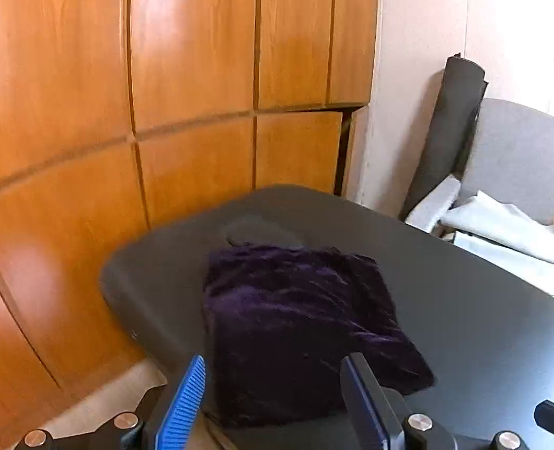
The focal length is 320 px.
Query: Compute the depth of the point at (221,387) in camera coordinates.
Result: 11.1 in
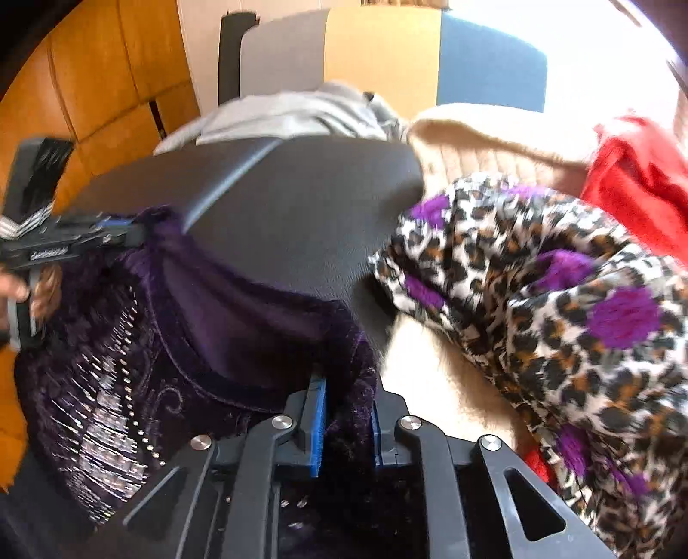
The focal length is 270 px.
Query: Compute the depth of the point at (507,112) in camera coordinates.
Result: 7.6 in
